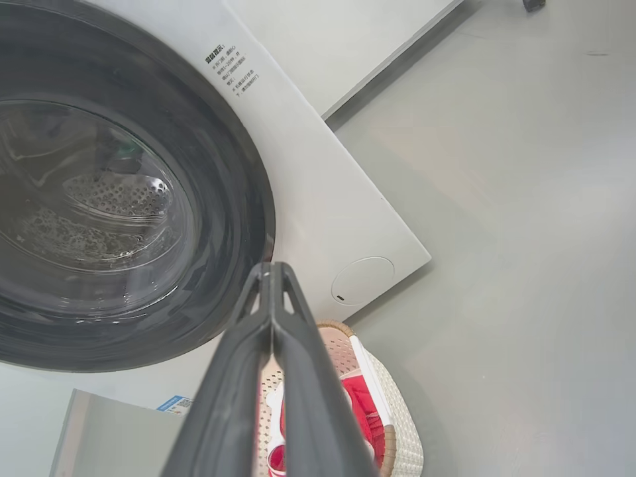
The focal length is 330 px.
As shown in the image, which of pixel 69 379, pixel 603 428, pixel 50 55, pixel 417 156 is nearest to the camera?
pixel 50 55

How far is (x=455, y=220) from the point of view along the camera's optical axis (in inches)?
24.81

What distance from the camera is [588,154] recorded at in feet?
1.803

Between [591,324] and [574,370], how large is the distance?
6.1 cm

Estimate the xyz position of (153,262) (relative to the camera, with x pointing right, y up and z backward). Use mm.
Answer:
(-237, -34, -448)

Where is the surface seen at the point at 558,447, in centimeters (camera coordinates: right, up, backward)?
(26.5, -23.0, -35.7)

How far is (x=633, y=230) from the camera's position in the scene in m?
0.448

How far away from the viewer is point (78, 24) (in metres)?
0.263

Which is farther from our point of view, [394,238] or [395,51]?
[395,51]

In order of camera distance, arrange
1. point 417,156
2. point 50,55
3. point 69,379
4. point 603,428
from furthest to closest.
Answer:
1. point 417,156
2. point 69,379
3. point 603,428
4. point 50,55

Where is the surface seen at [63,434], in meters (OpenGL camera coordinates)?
(-0.819, -0.632, -0.913)

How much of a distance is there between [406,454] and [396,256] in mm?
284

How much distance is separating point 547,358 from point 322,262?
31.2cm

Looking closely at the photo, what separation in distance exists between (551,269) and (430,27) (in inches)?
31.13

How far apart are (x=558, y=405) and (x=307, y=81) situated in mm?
897

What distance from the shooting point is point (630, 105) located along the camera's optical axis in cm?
55.5

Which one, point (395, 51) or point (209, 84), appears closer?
point (209, 84)

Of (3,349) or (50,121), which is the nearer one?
(50,121)

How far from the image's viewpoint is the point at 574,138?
1.909 ft

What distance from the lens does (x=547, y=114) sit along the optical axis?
25.41 inches

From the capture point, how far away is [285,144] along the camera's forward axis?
38.9cm

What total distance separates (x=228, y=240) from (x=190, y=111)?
161mm

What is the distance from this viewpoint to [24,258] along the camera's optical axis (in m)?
0.408
